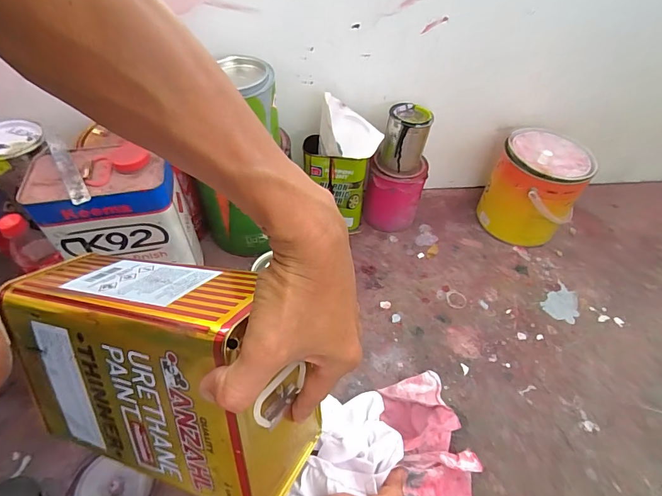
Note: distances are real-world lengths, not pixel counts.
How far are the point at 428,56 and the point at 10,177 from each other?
69.6 cm

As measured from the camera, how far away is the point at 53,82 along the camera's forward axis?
0.20 m

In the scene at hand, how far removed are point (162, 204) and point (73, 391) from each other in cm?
25.7

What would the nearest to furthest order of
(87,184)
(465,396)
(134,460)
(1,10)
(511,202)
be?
(1,10) → (134,460) → (87,184) → (465,396) → (511,202)

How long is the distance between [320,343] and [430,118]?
0.52m

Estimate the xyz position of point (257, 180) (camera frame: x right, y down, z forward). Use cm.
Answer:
(-4.0, -3.7, 21.3)

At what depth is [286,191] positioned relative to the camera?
8.66 inches

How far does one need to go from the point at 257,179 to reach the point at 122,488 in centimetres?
47.8

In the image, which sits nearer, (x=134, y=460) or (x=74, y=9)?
(x=74, y=9)

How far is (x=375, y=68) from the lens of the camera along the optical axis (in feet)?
2.16

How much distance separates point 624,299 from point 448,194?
15.32 inches

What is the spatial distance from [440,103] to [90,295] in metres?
0.66

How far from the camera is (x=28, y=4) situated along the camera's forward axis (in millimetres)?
172

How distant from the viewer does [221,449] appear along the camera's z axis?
10.42 inches

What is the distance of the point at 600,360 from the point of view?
62.7 centimetres

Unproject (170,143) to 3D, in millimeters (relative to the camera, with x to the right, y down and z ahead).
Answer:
(-89, -58, 214)

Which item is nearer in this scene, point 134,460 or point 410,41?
point 134,460

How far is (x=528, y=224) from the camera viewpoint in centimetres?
73.6

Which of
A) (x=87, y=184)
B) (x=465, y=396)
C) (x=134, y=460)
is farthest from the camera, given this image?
(x=465, y=396)

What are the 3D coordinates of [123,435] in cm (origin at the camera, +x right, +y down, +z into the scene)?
(-16.9, 15.3, 31.7)

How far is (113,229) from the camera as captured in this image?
0.52 m

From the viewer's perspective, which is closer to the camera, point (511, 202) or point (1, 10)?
point (1, 10)

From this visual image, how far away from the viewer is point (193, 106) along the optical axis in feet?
0.65
